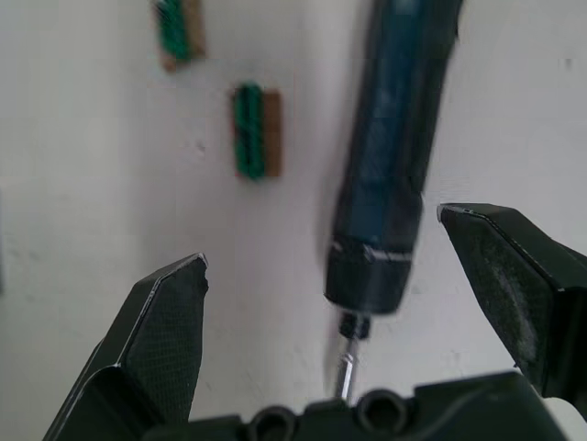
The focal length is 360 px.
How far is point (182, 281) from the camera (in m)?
0.089
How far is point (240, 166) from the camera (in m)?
0.177
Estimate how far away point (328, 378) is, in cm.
18.3
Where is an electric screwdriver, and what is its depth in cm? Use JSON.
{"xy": [413, 32], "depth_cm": 14.5}
